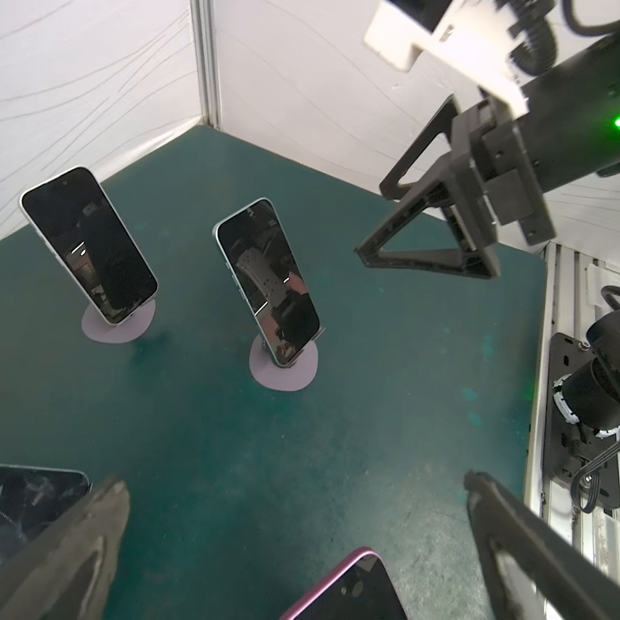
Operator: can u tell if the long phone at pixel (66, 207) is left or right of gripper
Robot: left
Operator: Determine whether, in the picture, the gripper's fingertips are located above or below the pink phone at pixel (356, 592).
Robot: above
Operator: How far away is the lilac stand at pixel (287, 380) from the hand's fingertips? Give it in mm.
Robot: 313 millimeters
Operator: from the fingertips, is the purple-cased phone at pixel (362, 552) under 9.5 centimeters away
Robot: no
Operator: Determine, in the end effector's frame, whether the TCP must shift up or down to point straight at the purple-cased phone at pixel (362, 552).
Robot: down
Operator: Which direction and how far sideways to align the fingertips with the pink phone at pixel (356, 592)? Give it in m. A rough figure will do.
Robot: 0.03 meters right
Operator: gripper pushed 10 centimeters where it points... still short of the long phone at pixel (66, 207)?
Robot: yes
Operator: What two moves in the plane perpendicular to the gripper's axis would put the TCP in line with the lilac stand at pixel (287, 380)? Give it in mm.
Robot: 7 millimeters left, 173 millimeters down
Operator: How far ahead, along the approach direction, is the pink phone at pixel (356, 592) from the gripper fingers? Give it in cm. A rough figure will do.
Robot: 4 centimeters
